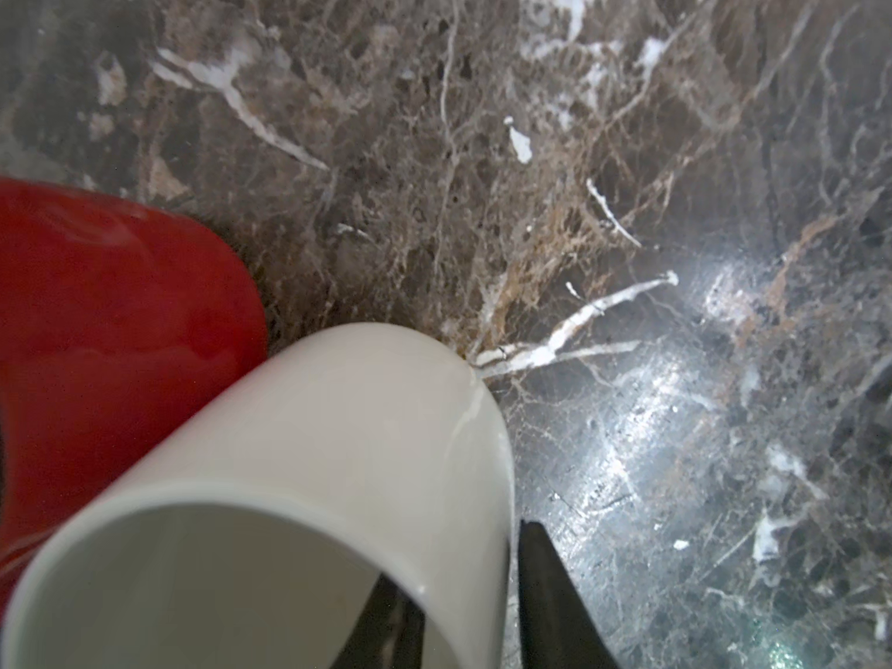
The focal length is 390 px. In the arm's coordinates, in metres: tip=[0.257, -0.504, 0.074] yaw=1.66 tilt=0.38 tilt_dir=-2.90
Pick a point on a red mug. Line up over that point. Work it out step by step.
Red mug: at (97, 305)
Spot straight below the gripper: (472, 544)
Gap right in the picture ≈ -0.078 m
Gap up in the picture ≈ 0.055 m
Picture right, in the arm's axes = (cos(yaw), sin(yaw)) = (cos(1.66), sin(1.66)) = (-0.089, 0.996)
Picture up, in the arm's axes = (-sin(yaw), cos(yaw)) = (-0.996, -0.089)
Move = gap right × picture right + gap up × picture up = -0.078 × (-0.089, 0.996) + 0.055 × (-0.996, -0.089) = (-0.048, -0.083) m
Target = tip + move = (0.257, -0.504) + (-0.048, -0.083) = (0.209, -0.587) m
Distance to move = √((-0.048)² + (-0.083)²) = 0.096 m
Lined up already (within 0.02 m)? 0.096 ≥ 0.02, so no
